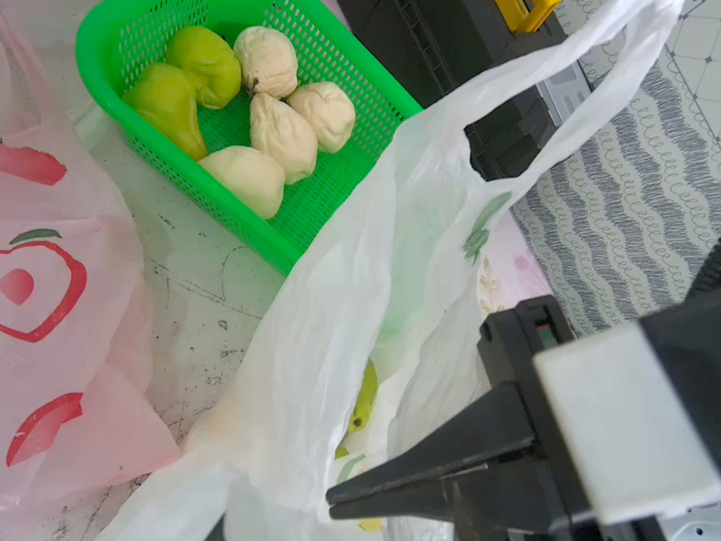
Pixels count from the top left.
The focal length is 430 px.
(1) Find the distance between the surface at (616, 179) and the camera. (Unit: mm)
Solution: The depth is 662 mm.
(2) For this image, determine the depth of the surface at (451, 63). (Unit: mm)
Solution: Roughly 540 mm.
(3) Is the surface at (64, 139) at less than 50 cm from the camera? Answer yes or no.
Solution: yes
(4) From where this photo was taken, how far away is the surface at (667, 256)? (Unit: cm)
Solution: Its depth is about 64.7 cm.
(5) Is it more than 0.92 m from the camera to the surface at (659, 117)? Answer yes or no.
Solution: no
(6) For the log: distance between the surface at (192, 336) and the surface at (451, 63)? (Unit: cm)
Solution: ~42.7 cm
